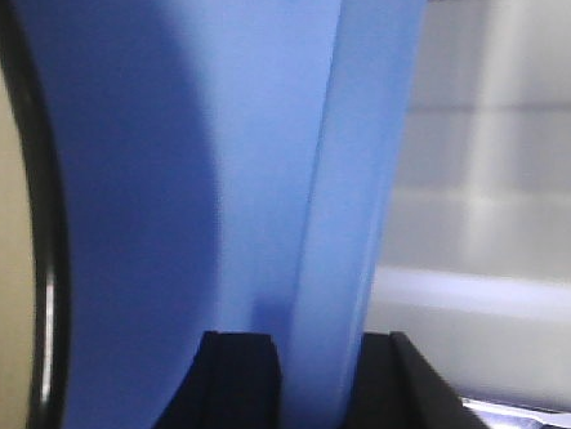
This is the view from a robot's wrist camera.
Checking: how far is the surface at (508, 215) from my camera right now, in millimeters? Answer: About 190 mm.
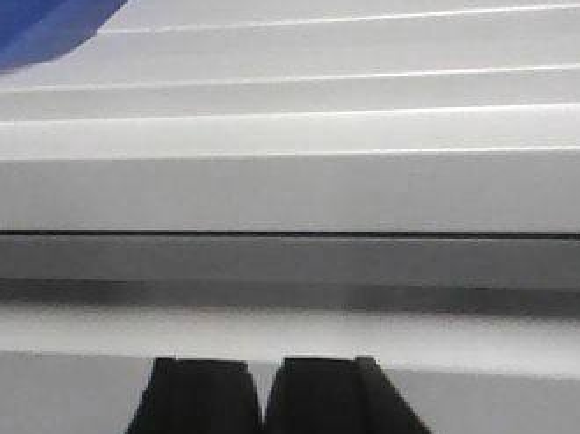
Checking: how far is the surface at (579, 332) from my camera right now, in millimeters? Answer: About 226 mm.
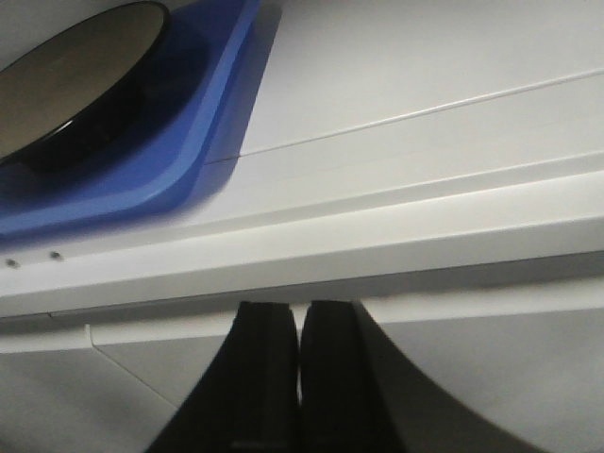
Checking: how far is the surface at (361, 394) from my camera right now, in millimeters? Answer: About 77 mm.
